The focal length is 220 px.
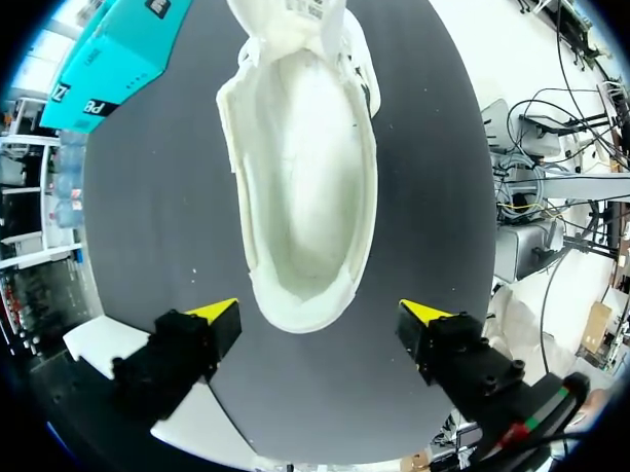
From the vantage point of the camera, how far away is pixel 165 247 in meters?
0.228

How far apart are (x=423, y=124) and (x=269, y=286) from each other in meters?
0.199

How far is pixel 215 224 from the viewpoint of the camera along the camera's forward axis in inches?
8.42

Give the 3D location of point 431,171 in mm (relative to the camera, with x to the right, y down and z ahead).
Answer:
(112, -61, 180)

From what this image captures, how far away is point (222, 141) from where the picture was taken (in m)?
0.200

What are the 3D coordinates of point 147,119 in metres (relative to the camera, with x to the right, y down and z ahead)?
(-0.244, -0.165, 0.208)

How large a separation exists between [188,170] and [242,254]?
117 mm

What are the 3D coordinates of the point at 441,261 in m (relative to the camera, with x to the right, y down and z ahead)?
(0.128, 0.027, 0.192)

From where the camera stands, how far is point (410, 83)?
0.168 meters

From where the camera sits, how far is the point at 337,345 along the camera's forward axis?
218 mm

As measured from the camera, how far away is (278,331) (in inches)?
8.80

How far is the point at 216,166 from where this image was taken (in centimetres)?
20.4

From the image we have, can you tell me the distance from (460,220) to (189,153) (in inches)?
11.98

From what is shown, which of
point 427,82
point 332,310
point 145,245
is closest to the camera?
point 332,310

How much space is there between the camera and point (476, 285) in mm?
191

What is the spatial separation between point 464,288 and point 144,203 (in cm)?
41.0

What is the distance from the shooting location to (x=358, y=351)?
21.6cm

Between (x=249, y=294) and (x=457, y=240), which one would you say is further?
(x=249, y=294)

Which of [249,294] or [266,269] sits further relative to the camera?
[249,294]

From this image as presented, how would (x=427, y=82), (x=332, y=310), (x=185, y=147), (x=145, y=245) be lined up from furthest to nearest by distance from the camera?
(x=145, y=245) > (x=185, y=147) > (x=427, y=82) > (x=332, y=310)

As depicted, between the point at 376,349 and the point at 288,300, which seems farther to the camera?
the point at 376,349

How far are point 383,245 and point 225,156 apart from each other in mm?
182

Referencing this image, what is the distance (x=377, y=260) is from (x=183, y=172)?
0.234 meters
